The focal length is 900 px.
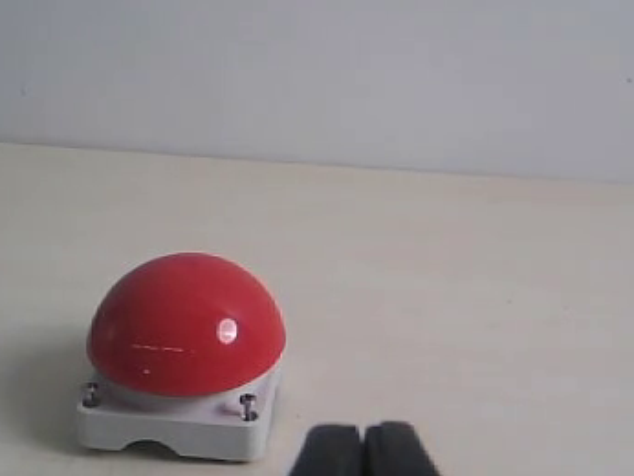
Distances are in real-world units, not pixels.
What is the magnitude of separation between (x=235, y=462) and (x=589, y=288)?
0.257 meters

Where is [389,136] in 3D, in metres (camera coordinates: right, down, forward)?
(0.057, -0.081, 0.711)

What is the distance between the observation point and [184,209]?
25.47 inches

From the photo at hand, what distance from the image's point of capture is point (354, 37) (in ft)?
2.214

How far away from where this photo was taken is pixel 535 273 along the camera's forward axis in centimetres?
56.9

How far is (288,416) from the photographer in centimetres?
44.6

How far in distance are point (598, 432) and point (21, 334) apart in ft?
1.018

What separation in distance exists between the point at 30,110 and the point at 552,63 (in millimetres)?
417

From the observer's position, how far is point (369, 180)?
0.696 metres

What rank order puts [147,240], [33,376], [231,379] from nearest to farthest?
[231,379] < [33,376] < [147,240]

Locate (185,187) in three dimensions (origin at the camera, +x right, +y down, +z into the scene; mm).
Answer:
(-98, -38, 681)

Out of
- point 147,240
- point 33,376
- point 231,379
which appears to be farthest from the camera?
point 147,240

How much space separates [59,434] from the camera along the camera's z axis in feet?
1.423

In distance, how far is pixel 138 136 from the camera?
29.38 inches

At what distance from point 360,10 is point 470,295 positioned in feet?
0.795

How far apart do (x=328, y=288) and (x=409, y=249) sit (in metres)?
0.074

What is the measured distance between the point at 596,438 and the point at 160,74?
445 mm

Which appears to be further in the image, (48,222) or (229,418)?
(48,222)

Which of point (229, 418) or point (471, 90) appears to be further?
point (471, 90)

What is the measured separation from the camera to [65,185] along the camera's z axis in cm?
68.1

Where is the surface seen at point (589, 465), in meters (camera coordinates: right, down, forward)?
(0.126, 0.105, 0.414)

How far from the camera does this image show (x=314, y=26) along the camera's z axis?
2.217 feet

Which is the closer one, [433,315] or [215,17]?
[433,315]
